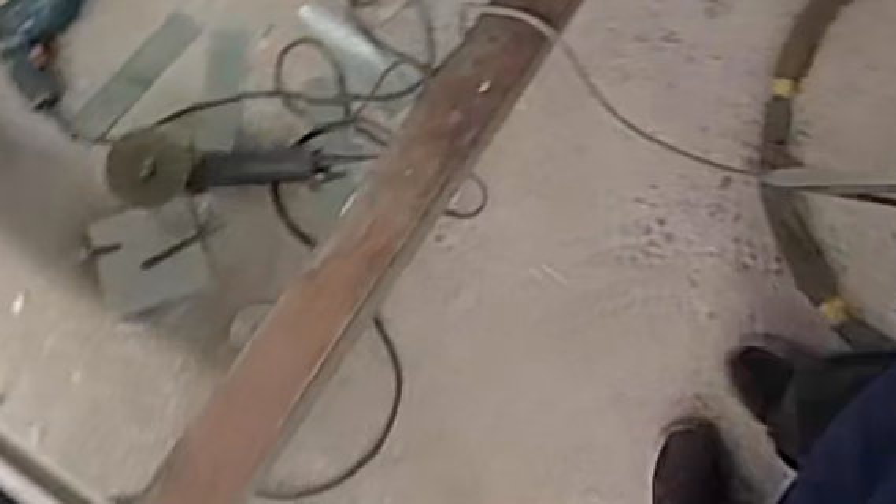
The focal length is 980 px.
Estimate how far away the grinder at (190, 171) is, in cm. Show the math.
Opposite edges: (108, 189), (321, 153)
Real size ≈ 31.8 cm
Size in pixels = sqrt((321 - 108)^2 + (189 - 153)^2) = 216 px
Depth = focal length * real size / size in pixels = 980 * 31.8 / 216 = 144.3 cm
